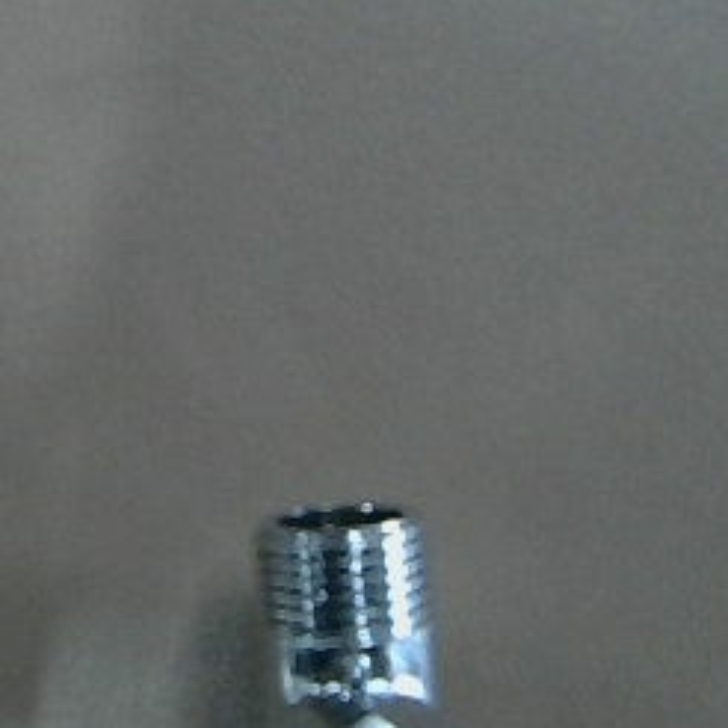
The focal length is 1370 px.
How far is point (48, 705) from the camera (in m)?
0.190
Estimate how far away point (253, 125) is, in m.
0.193
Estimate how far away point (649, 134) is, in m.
0.190
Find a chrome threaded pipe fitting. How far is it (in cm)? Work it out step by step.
Position in the image: (344, 569)
Endpoints: (334, 508), (363, 710)
Size in the image = sqrt((363 - 334)^2 + (710 - 508)^2) = 204 px
Real size: about 2.2 cm
Depth = focal length * real size / size in the image = 1370 * 2.2 / 204 = 14.8 cm
